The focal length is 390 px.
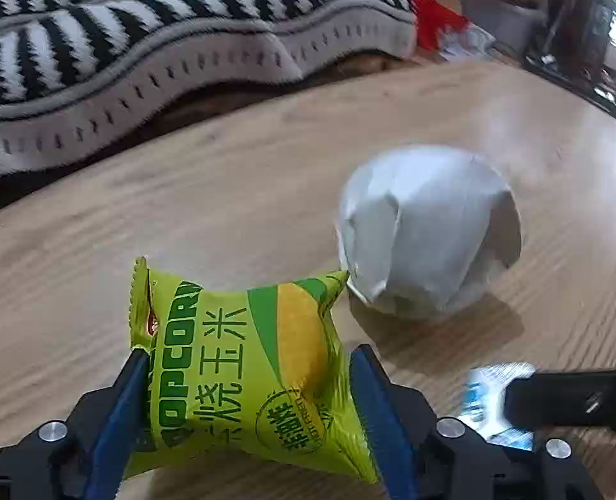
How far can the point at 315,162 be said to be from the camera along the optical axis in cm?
26.7

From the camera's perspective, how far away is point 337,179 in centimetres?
25.5

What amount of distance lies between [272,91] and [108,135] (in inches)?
12.62

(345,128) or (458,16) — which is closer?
(345,128)

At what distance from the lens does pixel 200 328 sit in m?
0.107

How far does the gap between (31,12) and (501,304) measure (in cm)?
111.2

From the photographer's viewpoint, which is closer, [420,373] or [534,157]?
[420,373]

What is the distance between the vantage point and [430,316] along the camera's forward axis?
15.3cm

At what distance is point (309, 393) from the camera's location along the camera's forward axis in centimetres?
10.2

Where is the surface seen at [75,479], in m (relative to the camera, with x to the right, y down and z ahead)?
(-0.043, 0.045, 0.056)

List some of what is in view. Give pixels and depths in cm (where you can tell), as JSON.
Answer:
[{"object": "black-and-white striped sofa", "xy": [87, 34], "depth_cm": 50.1}, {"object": "green popcorn bag", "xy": [246, 327], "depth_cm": 10.6}, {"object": "plant stand", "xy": [590, 21]}, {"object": "crumpled white paper bag", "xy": [428, 231], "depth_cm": 14.2}]

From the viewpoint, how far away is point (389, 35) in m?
0.847

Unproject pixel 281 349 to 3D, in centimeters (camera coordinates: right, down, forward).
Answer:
(-0.7, 2.7, 10.3)

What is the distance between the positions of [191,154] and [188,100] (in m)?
0.435

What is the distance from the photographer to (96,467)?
61mm

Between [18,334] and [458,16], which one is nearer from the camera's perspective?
[18,334]

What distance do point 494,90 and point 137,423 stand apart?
46.8cm

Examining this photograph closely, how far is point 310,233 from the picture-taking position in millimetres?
219
